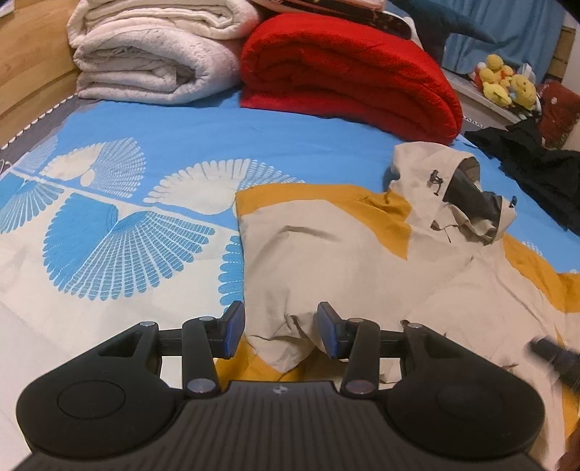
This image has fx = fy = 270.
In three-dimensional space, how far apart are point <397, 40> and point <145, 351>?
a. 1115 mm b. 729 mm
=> b. 729 mm
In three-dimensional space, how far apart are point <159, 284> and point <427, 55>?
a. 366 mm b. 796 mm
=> b. 796 mm
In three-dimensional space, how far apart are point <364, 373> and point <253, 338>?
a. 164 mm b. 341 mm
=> a. 164 mm
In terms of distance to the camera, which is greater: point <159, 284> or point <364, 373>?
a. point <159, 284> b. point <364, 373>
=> a. point <159, 284>
